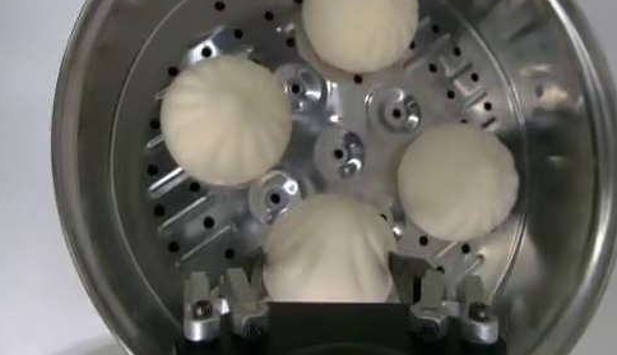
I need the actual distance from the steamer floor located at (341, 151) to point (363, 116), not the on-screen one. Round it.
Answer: Approx. 3 centimeters
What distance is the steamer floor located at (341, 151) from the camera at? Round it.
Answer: Approx. 28 centimeters
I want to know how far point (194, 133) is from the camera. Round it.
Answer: Approx. 22 centimeters
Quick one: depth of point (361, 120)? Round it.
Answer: Approx. 28 centimeters
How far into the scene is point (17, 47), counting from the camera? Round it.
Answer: Approx. 39 centimeters
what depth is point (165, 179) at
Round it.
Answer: Approx. 25 centimeters
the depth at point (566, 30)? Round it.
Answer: Approx. 25 centimeters
